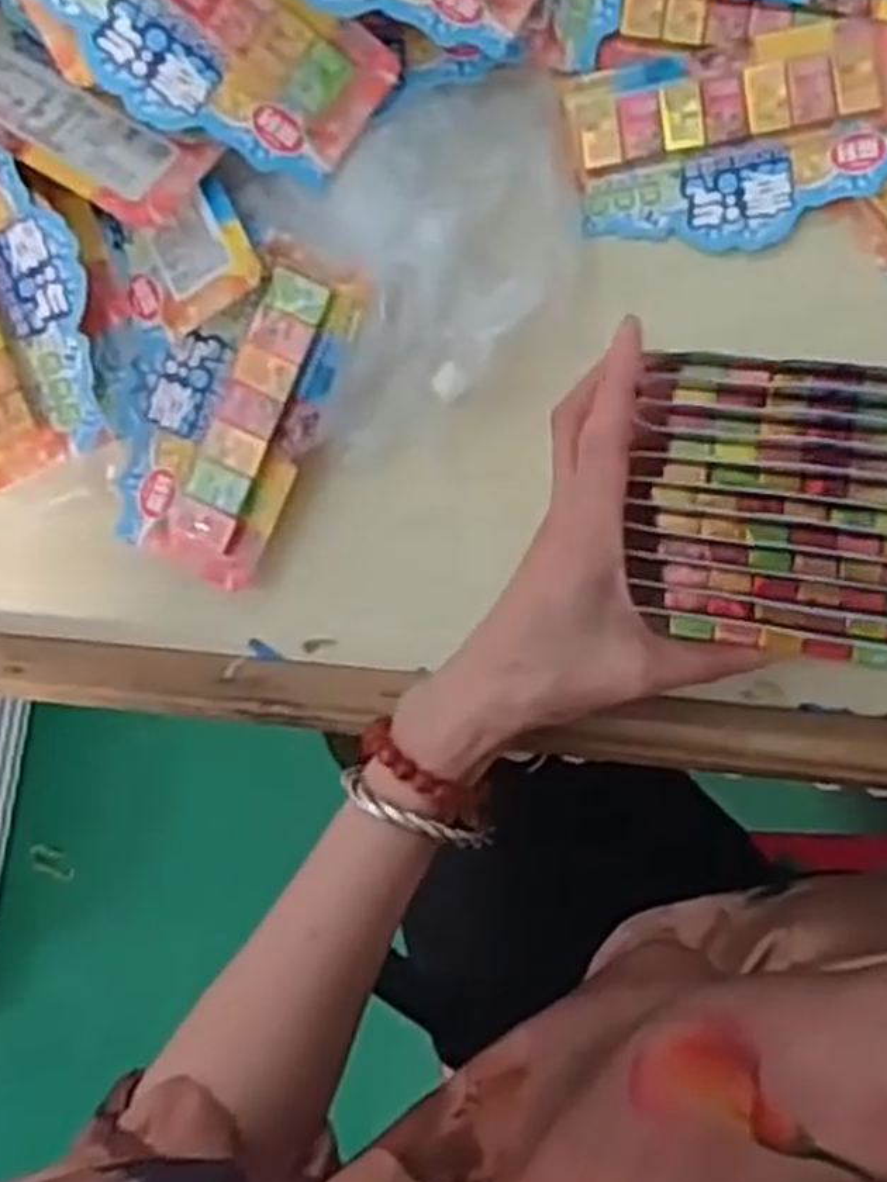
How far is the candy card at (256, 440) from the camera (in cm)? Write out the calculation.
Edge pixels: (303, 254), (167, 557)
True span ≈ 13.8 cm
Span in the image = √((303 − 167)² + (557 − 254)²) = 332 px
Focal length ≈ 1110 px
Distance from the camera = focal length × true span / span in the image = 1110 × 13.8 / 332 = 46.1 cm
